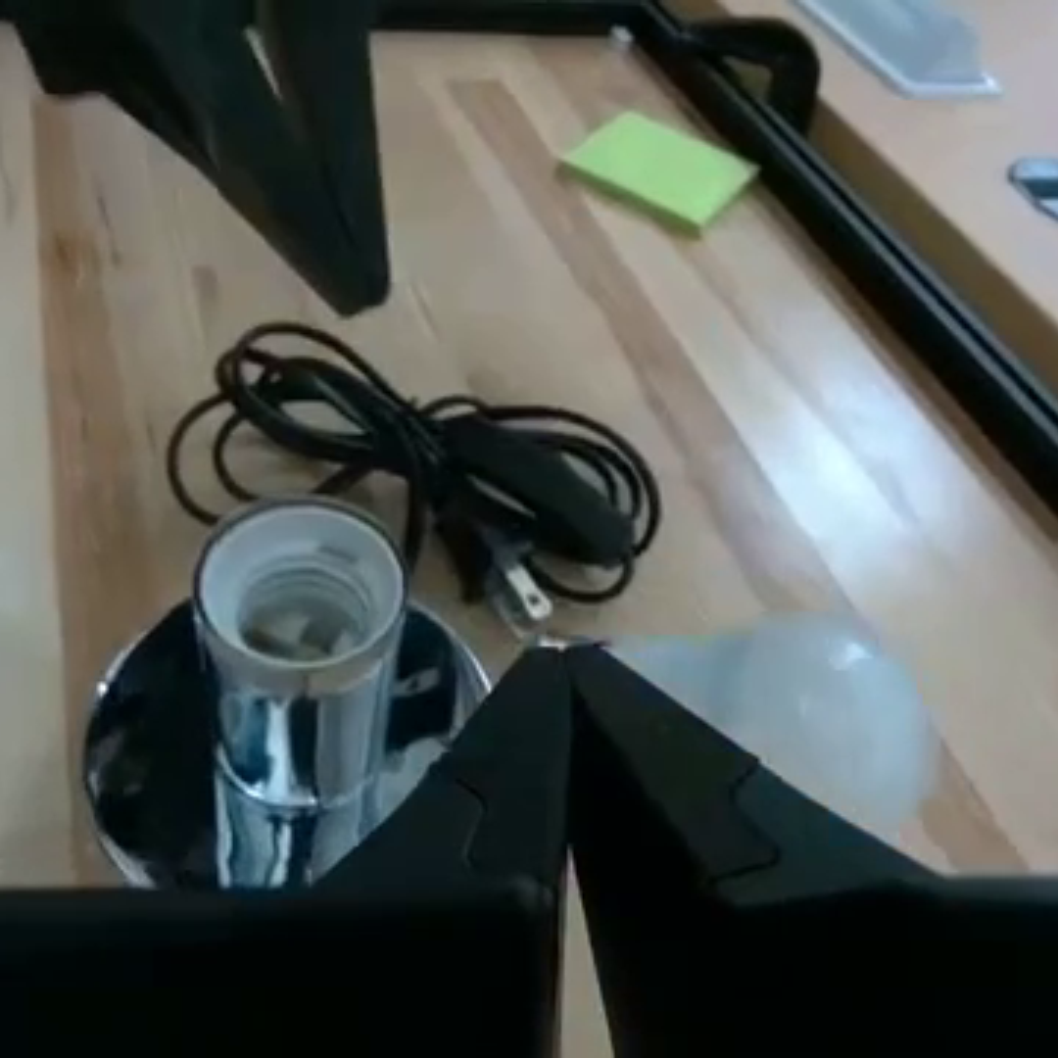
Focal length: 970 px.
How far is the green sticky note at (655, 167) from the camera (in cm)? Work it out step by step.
Actual size ≈ 7.5 cm
Endpoints: (591, 135), (728, 203)
Apparent size = √((728 - 591)² + (203 - 135)²) = 153 px
Depth = focal length · actual size / apparent size = 970 · 7.5 / 153 = 47.5 cm
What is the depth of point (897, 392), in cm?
37.8
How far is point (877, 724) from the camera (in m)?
0.270
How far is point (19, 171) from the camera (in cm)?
37.6
